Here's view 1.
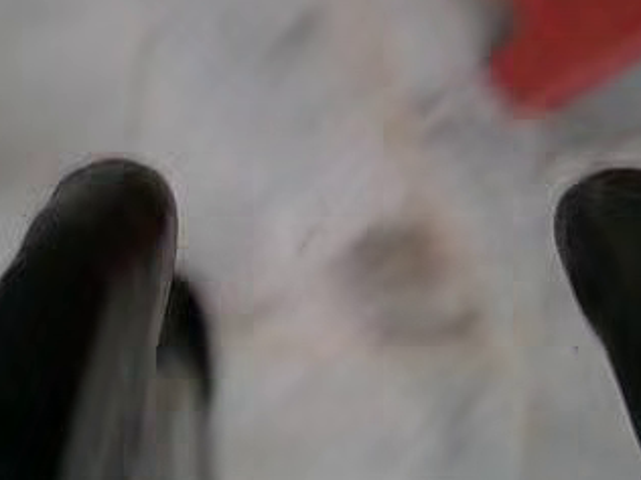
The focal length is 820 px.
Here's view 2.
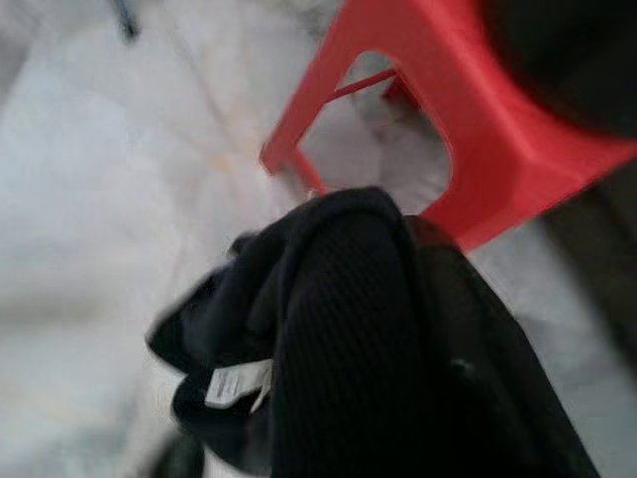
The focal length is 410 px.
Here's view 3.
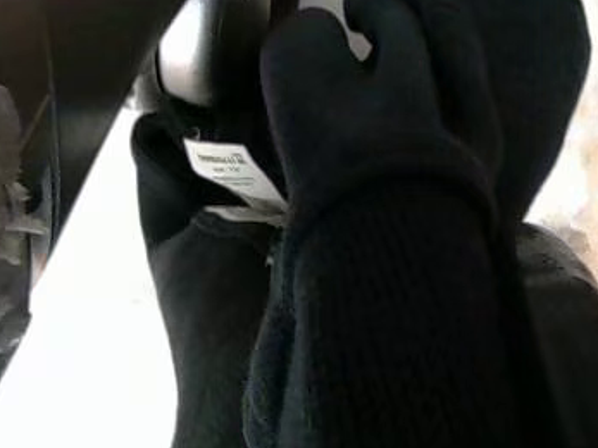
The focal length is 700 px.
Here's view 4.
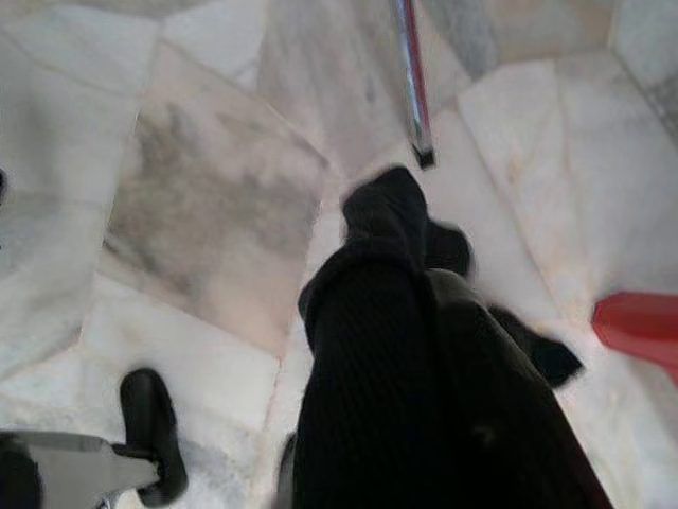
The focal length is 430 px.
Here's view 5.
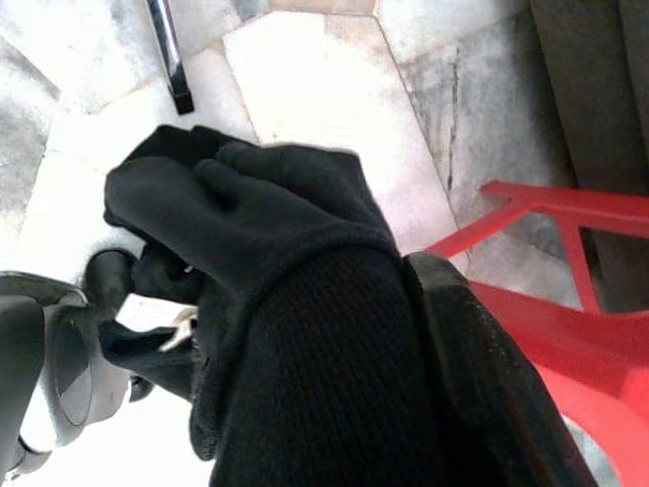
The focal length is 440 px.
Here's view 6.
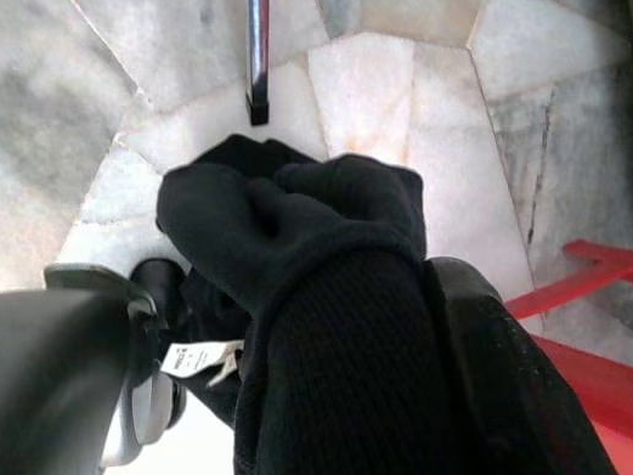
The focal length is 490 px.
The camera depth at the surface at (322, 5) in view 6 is 0.625 m.
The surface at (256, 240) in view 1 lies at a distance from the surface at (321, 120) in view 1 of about 0.105 m.
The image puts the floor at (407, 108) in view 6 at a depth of 0.667 m.
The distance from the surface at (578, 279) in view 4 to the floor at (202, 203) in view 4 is 0.564 m.
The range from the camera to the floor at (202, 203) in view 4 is 0.651 m.
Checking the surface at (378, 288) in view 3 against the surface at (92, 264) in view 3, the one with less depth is the surface at (378, 288) in view 3.
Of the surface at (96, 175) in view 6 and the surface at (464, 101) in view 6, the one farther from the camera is the surface at (464, 101) in view 6.
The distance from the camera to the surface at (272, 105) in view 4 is 0.652 m.
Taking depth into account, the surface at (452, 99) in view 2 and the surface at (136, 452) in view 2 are 0.623 m apart.
